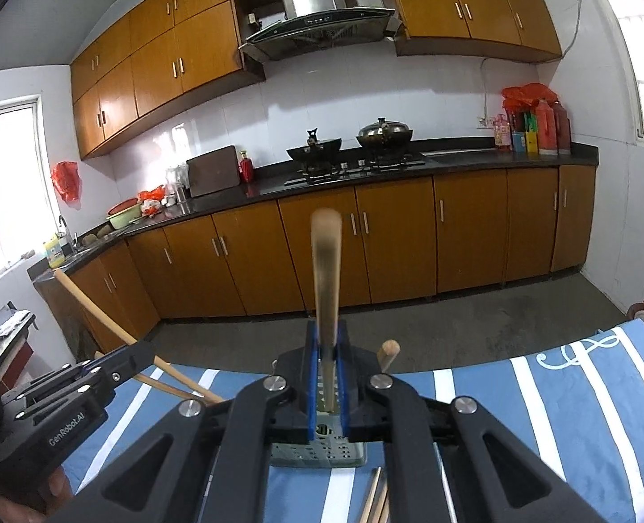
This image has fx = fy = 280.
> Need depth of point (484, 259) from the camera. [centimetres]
130.9 centimetres
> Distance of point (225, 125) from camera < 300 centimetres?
Yes
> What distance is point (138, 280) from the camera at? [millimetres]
1596 millimetres
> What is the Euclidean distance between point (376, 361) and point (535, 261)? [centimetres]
170.7 centimetres
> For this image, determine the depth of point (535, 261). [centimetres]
126.3 centimetres
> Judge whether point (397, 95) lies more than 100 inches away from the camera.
No
